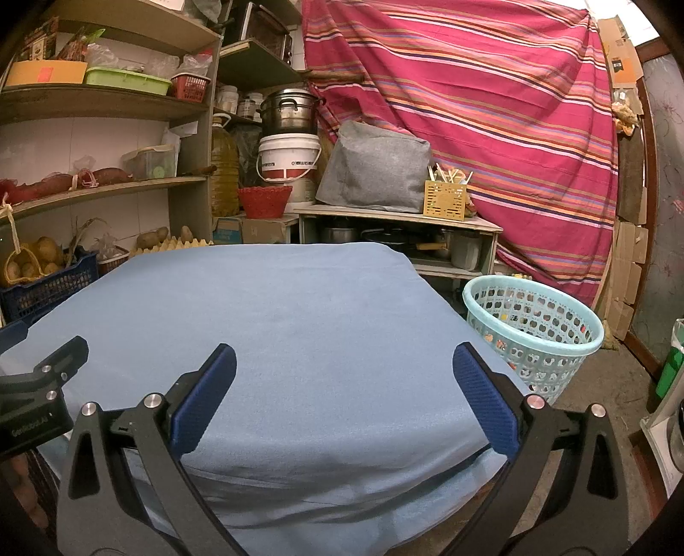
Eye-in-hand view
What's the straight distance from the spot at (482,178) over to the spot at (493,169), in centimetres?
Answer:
7.6 centimeters
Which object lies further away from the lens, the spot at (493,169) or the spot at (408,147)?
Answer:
The spot at (493,169)
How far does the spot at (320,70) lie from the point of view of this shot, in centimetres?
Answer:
113.0 centimeters
